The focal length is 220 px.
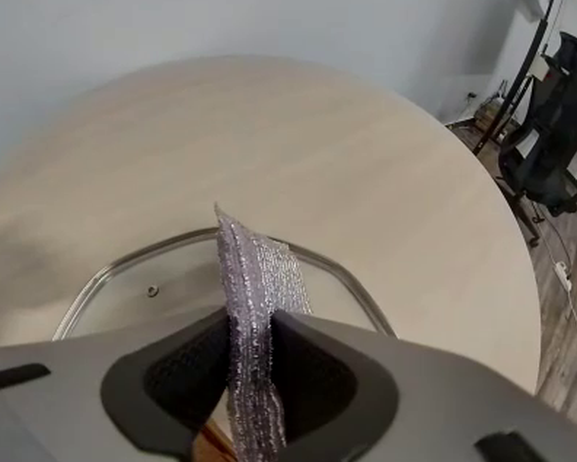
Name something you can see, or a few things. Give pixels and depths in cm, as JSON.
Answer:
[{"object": "lid", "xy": [155, 274], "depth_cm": 19.1}, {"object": "table", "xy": [313, 131], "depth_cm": 32.6}, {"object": "silvery scrub cloth", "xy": [252, 271], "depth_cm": 11.0}]

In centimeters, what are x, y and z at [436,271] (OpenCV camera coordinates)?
(16.5, 4.9, 23.0)

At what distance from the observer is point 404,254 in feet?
0.774

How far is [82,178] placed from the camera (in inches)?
9.31

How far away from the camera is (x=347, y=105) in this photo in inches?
15.09

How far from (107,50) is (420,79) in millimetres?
1602

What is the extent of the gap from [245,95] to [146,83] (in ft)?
0.924

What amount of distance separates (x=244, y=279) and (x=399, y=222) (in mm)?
218

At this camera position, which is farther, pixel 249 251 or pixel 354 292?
pixel 354 292

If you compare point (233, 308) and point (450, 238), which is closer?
point (233, 308)

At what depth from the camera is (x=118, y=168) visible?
25.2cm

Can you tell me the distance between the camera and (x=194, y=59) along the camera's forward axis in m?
0.487

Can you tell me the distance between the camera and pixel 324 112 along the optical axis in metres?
0.360

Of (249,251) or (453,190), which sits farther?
(453,190)

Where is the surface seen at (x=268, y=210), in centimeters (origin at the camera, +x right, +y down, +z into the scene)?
(-2.2, -2.2, 24.4)

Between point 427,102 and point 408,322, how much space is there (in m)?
1.784

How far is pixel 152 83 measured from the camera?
39.3cm

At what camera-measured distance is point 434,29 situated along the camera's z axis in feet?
2.626
